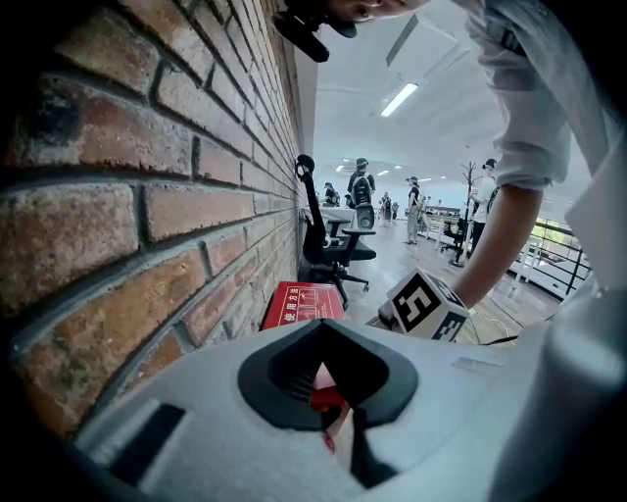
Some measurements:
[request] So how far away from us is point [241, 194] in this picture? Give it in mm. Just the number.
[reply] 246
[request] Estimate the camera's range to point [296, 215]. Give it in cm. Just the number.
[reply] 121.8
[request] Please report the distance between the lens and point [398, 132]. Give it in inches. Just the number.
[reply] 114.8
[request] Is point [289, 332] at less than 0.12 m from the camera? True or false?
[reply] true
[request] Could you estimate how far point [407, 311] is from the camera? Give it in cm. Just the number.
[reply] 15.1
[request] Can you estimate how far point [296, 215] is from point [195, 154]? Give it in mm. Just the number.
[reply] 1115
